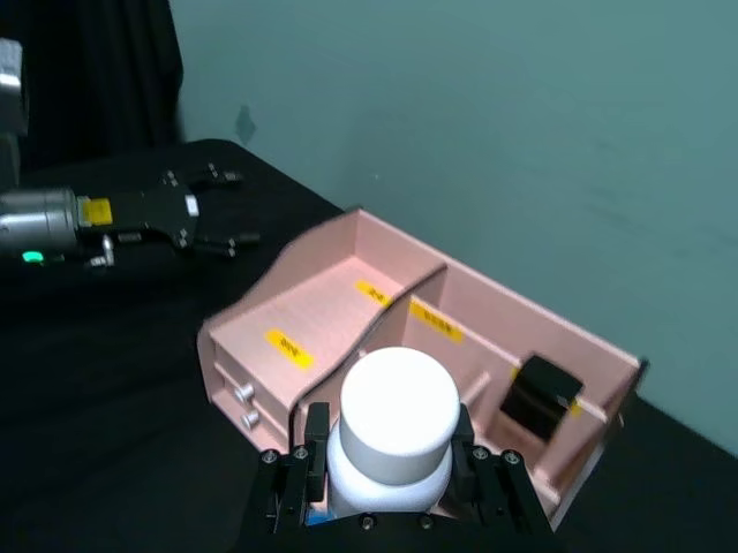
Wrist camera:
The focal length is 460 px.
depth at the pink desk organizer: 436 mm
